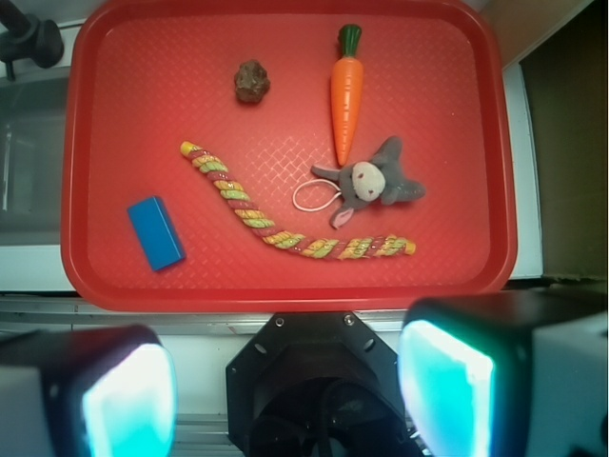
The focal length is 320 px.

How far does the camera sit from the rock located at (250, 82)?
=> Around 285 mm.
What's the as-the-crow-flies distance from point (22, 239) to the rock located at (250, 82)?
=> Around 288 mm.
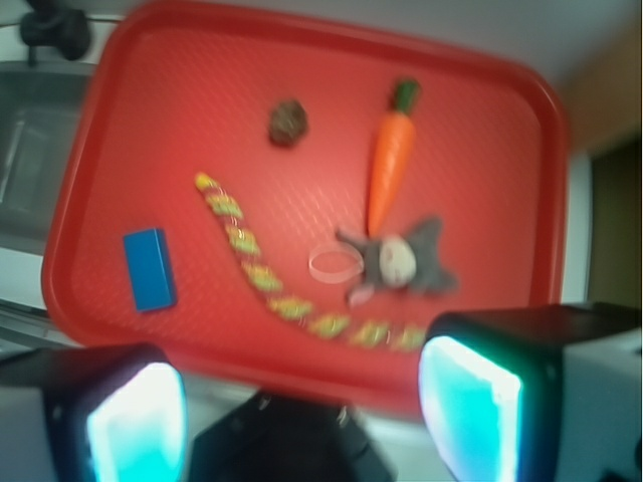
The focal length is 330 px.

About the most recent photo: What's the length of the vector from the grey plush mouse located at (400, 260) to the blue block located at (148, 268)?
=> Around 197 mm.
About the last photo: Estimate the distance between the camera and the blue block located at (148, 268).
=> Around 259 mm.
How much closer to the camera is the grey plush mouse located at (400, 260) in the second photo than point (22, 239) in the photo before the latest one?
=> 54 mm.
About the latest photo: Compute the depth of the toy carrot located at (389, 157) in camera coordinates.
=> Around 267 mm.
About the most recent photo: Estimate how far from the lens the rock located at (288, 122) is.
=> Around 271 mm.
